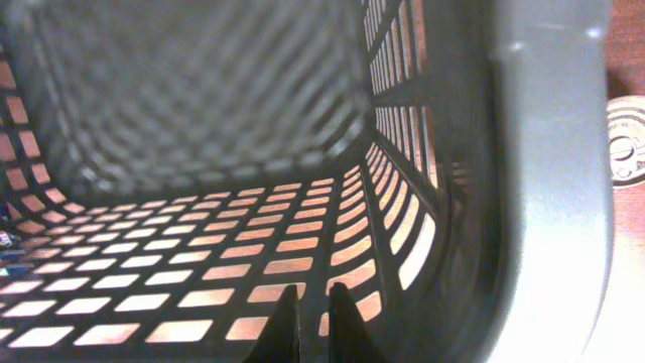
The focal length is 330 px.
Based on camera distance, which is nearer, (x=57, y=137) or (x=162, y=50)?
(x=162, y=50)

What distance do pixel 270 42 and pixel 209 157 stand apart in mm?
133

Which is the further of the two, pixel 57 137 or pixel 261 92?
pixel 57 137

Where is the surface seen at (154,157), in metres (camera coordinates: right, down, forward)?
(-0.179, -0.024, 0.353)

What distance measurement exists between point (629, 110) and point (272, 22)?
0.314 m

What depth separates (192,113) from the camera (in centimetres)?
34.1

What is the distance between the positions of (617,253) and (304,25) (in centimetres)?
37.6

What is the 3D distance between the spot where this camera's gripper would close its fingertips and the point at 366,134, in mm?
249

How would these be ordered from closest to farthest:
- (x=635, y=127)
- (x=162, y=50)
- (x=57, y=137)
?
(x=635, y=127), (x=162, y=50), (x=57, y=137)

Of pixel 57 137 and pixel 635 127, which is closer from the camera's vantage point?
pixel 635 127

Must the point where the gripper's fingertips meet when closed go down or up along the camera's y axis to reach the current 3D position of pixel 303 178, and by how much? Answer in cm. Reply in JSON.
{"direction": "up", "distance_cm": 3.6}

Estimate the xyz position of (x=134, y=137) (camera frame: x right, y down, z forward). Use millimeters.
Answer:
(-200, -46, 351)

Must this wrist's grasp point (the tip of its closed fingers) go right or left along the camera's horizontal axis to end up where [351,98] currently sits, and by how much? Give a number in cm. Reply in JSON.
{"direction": "right", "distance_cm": 3.1}

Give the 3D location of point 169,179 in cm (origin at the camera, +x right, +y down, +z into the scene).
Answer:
(-16.3, 0.0, 35.5)

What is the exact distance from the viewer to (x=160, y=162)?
13.92 inches

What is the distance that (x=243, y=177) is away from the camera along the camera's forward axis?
0.346 metres

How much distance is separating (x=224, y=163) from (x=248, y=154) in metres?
0.028

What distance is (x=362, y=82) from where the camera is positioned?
0.314m

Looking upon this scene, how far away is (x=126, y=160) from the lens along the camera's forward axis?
358 mm

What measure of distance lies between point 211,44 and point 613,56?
1.204 ft

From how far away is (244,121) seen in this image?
338 millimetres

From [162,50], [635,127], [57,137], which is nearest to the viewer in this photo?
[635,127]

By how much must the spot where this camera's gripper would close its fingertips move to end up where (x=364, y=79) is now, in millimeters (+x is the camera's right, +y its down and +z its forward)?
(43, -132, 218)

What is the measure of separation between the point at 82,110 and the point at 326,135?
26.6 centimetres

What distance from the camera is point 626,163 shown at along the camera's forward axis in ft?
0.891

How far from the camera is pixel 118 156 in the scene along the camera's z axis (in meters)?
0.358

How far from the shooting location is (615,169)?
27.4cm
